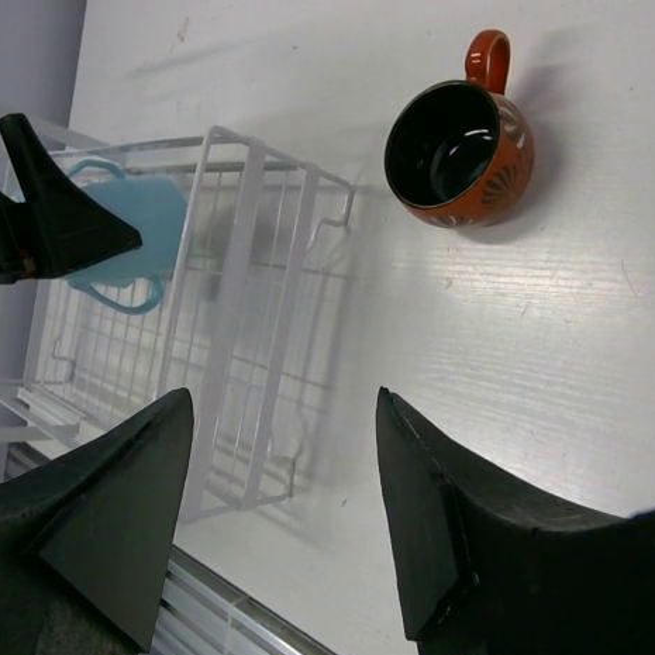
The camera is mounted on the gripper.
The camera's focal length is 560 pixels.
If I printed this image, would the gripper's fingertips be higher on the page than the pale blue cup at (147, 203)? no
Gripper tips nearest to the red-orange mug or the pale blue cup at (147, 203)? red-orange mug
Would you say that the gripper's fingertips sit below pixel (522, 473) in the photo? no
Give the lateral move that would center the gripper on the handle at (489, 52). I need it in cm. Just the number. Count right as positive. 10.7
